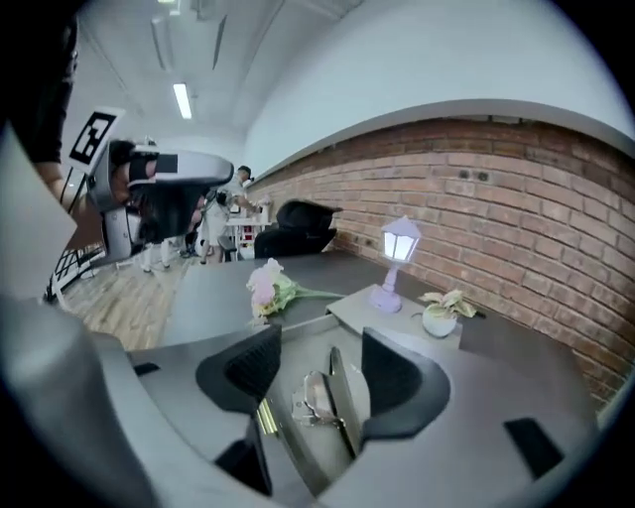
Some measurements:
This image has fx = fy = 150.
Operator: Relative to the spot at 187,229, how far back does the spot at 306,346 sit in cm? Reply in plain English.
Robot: Around 8.1 centimeters, I think.
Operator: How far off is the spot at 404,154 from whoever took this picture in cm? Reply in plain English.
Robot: About 54.0 centimeters.
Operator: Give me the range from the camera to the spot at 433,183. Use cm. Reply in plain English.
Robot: Looks like 47.3 centimeters.
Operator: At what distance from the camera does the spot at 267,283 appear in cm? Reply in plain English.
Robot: Estimated at 31.2 centimeters.
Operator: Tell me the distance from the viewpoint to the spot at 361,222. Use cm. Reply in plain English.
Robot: The depth is 78.4 centimeters.
